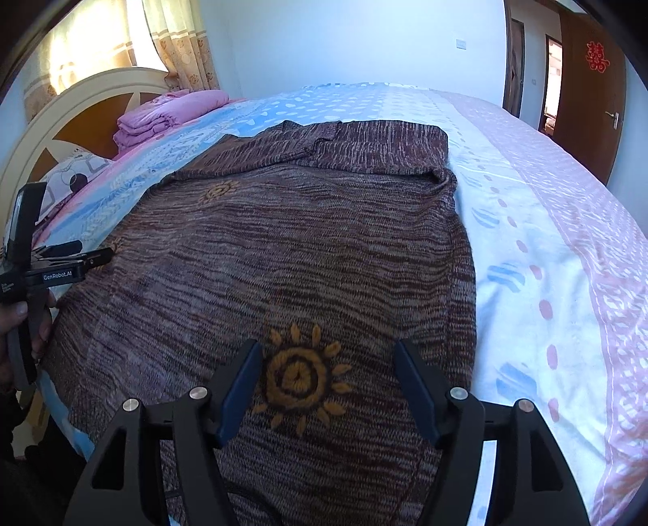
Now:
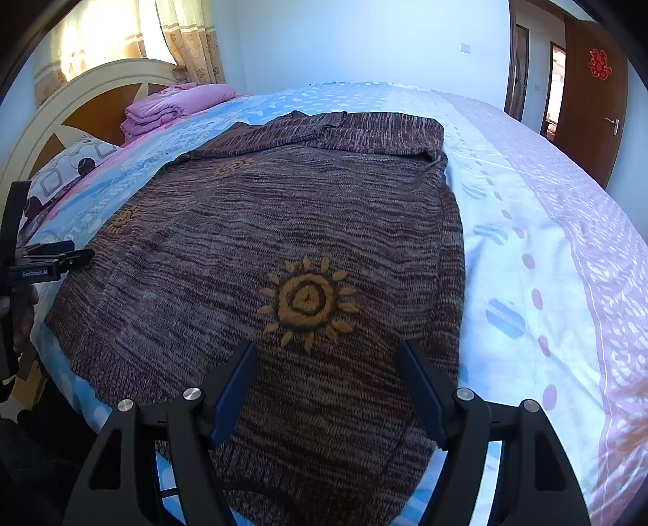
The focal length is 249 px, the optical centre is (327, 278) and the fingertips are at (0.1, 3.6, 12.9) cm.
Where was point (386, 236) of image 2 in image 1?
[388, 292]
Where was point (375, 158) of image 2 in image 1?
[374, 179]
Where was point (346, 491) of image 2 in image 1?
out of view
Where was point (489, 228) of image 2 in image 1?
[504, 270]
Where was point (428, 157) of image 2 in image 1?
[435, 178]
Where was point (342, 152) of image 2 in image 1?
[337, 173]
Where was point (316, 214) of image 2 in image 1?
[306, 263]
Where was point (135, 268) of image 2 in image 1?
[118, 322]
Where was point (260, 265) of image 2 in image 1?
[244, 333]
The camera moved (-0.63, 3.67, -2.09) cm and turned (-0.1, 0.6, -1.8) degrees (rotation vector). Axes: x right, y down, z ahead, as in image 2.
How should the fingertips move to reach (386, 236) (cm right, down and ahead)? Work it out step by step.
Same point in image 1: (388, 292)
Lens distortion: small
With the camera's turn undone = (388, 292) rotated by (0.1, -0.6, 1.8) degrees = (385, 293)
Shift in y = 293 - 236 = 57 px
Pixels from centre = 293 - 278 = 15 px
Depth = (focal length * move down - pixels from centre * move ahead) / shift = (249 * 3.67 - 15 * (-2.09)) / 57 = (913.83 - (-31.35)) / 57 = 945.18 / 57 = 16.6 cm
Right of the camera ~ 4.1 cm
Down from the camera ~ -2.9 cm
Offset = (right, down, depth) - fingertips = (4.1, -2.9, 16.6) - (0.1, 3.6, 12.9) = (4.0, -6.5, 3.7) cm
Between the fingers? no
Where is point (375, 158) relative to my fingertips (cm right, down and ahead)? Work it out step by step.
Same point in image 1: (374, 179)
Lens distortion: too large to triangulate
Depth ~ 23.9 cm
Right of the camera ~ 5.2 cm
Down from the camera ~ -12.8 cm
Offset = (right, down, depth) - fingertips = (5.2, -12.8, 23.9) - (0.1, 3.6, 12.9) = (5.1, -16.4, 11.0) cm
Between the fingers? no
